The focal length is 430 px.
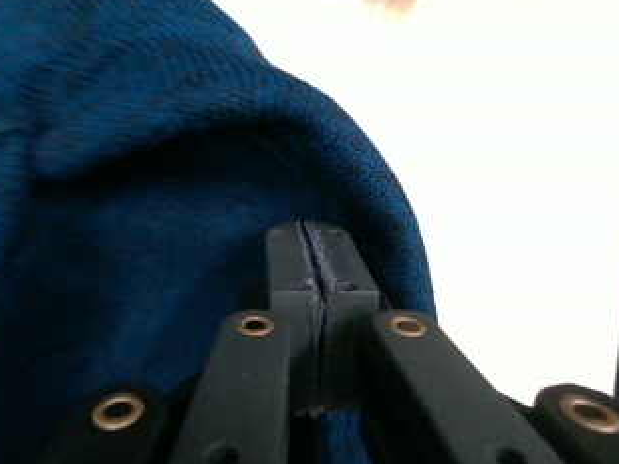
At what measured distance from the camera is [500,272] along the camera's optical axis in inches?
5.65

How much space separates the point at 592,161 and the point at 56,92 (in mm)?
174

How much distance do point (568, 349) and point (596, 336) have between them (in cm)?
1.2

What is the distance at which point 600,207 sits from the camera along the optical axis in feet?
0.53

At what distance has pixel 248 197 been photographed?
4.53 inches

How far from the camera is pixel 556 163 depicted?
0.524ft

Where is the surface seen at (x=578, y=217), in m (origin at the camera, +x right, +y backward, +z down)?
(0.091, -0.157, -0.005)

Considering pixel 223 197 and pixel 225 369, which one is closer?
pixel 225 369

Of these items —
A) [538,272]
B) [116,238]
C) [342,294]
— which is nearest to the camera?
[342,294]

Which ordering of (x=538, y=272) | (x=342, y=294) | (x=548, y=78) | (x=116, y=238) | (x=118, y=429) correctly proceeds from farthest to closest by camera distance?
(x=548, y=78) > (x=538, y=272) > (x=116, y=238) > (x=342, y=294) > (x=118, y=429)

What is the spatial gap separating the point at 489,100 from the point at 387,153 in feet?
0.15

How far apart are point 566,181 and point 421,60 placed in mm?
66

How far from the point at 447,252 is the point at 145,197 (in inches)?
3.64

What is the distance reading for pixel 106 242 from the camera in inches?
4.11

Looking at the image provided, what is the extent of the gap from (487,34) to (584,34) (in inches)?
1.69

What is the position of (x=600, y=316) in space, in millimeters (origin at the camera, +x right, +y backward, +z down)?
(94, -150, 27)

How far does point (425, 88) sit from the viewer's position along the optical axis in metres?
0.15

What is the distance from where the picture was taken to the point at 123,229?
107mm

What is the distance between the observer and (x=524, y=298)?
14.4 cm

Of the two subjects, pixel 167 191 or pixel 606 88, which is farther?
pixel 606 88

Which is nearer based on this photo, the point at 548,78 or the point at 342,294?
the point at 342,294

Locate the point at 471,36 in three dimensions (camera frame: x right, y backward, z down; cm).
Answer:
(5.9, -16.3, -7.2)

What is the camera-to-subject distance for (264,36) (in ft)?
0.46
